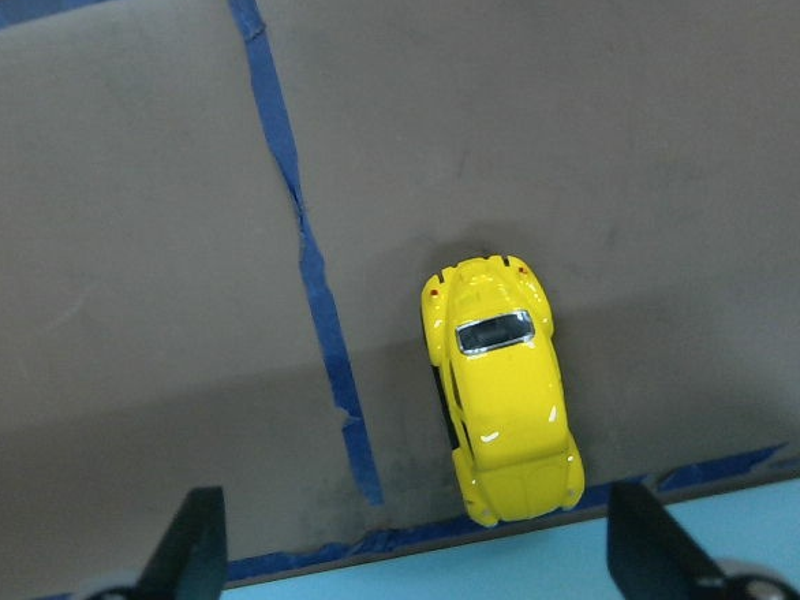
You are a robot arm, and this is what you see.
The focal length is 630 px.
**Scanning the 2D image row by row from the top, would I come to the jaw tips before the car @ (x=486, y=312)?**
No.

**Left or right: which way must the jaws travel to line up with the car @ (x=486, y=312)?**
Right, as far as I can tell.

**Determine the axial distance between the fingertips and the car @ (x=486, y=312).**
Around 66 millimeters forward.

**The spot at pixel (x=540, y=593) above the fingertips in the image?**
No.

